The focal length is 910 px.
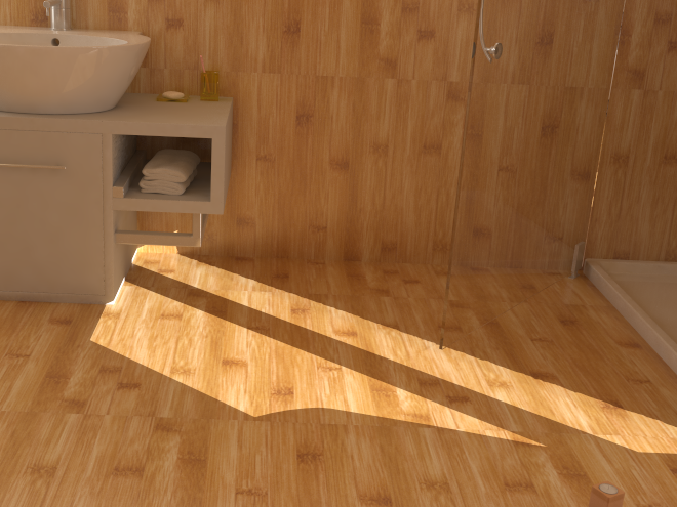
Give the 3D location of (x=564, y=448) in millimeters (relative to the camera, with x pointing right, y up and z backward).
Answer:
(519, -449, -2149)

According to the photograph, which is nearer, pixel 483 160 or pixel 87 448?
pixel 87 448

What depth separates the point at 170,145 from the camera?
3.09m

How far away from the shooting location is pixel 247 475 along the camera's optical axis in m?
1.93

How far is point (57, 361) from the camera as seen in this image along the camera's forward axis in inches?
93.1

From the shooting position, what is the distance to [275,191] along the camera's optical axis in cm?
317

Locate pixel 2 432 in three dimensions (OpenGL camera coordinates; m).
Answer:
(-0.76, -0.41, -2.01)

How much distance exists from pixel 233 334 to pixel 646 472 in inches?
45.1

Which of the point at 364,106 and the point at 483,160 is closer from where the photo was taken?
the point at 483,160

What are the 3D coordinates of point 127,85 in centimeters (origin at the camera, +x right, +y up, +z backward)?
(-64, 51, -272)

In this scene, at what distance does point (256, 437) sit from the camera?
2.08 metres

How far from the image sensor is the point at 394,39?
119 inches

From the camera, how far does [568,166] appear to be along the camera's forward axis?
2974 millimetres

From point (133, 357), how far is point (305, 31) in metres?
1.25

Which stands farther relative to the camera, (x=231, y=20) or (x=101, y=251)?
(x=231, y=20)

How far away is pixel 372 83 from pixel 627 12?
33.8 inches

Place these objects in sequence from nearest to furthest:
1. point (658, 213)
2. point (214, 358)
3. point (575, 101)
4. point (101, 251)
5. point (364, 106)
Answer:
point (214, 358), point (101, 251), point (575, 101), point (364, 106), point (658, 213)

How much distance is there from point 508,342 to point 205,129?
107 cm

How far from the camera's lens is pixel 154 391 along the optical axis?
225cm

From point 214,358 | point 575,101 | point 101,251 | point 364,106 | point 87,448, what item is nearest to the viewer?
point 87,448

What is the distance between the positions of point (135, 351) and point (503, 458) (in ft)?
3.31

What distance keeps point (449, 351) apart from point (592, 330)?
51 centimetres

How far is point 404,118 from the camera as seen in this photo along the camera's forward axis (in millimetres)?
3120
